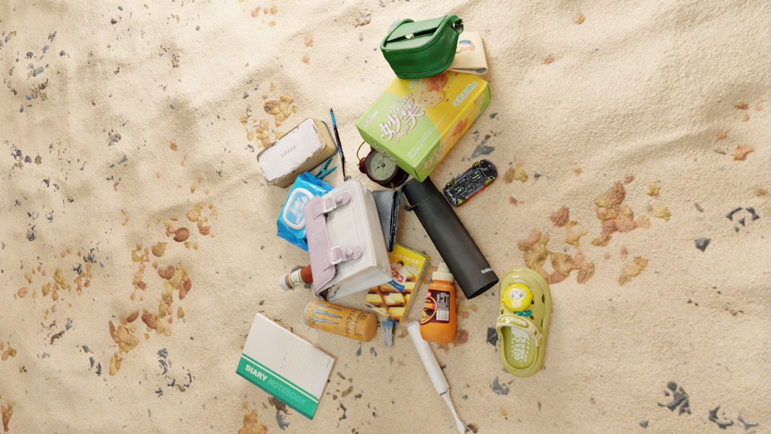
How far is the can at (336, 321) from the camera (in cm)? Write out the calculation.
Edges: (304, 311), (376, 329)
Actual span ≈ 15.1 cm
Span in pixels = sqrt((376 - 304)^2 + (329 - 311)^2) = 74 px
Focal length ≈ 550 px
Depth = focal length * actual span / span in pixels = 550 * 15.1 / 74 = 112.2 cm
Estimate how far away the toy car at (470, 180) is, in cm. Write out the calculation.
Edges: (447, 199), (494, 165)
Actual span ≈ 10.8 cm
Span in pixels = sqrt((494 - 447)^2 + (199 - 165)^2) = 58 px
Depth = focal length * actual span / span in pixels = 550 * 10.8 / 58 = 102.4 cm
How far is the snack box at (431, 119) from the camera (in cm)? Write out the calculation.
Edges: (476, 75), (398, 166)
Actual span ≈ 22.3 cm
Span in pixels = sqrt((476 - 398)^2 + (166 - 75)^2) = 120 px
Depth = focal length * actual span / span in pixels = 550 * 22.3 / 120 = 102.2 cm
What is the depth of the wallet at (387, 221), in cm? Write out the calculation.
Edges: (375, 190), (391, 251)
Actual span ≈ 12.4 cm
Span in pixels = sqrt((391 - 375)^2 + (251 - 190)^2) = 63 px
Depth = focal length * actual span / span in pixels = 550 * 12.4 / 63 = 108.3 cm
